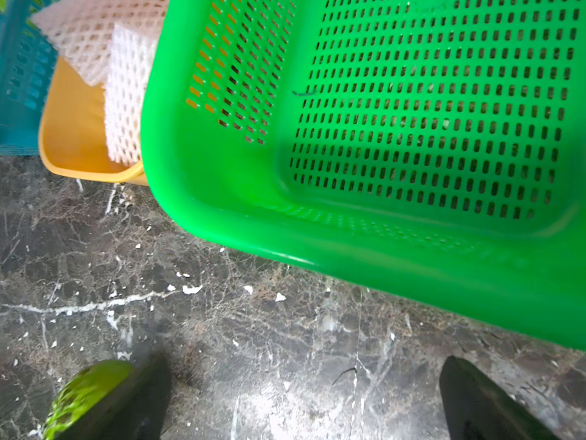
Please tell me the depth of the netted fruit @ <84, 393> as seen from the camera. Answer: I'd estimate 0.203 metres.
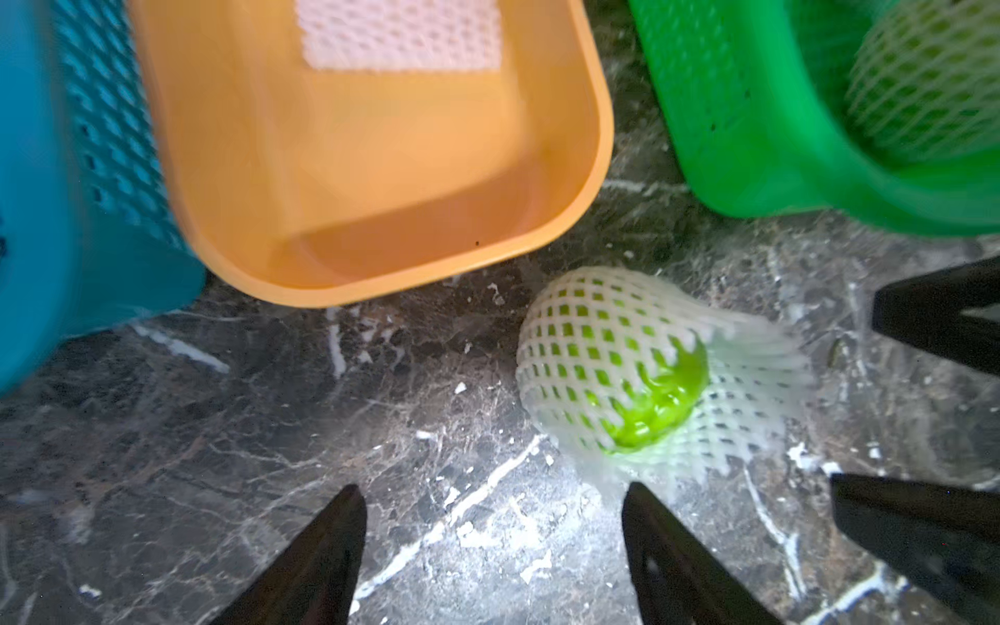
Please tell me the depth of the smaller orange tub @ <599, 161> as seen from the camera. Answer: I'd estimate 0.133 metres.
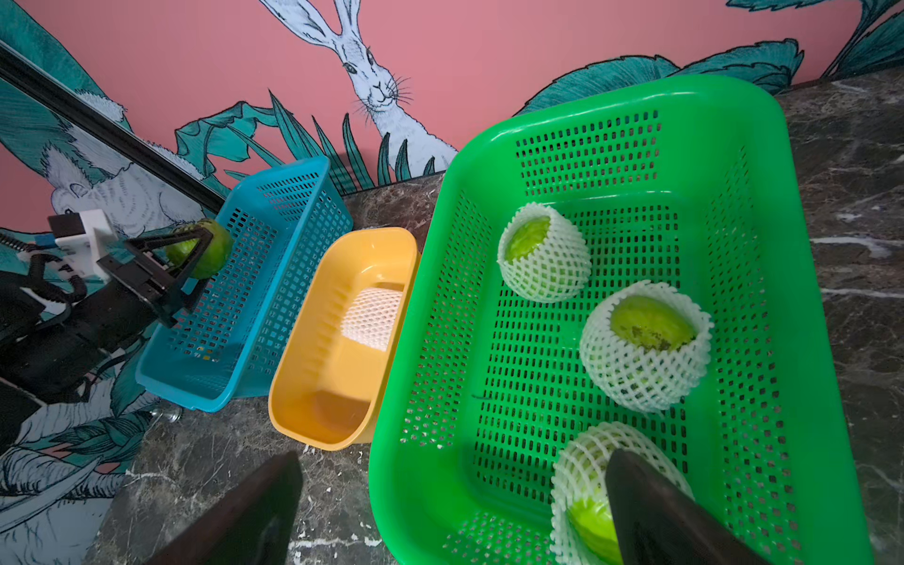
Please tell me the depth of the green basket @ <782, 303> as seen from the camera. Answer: I'd estimate 0.175 metres.
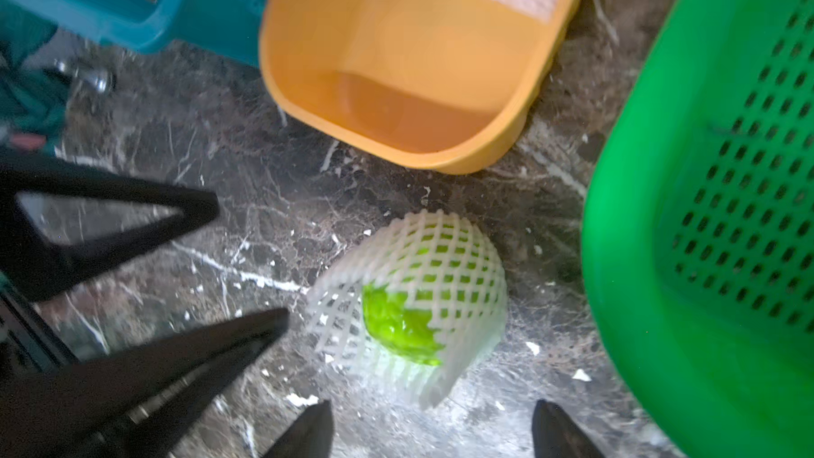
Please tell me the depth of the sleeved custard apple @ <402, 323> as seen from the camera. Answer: I'd estimate 0.130 metres.
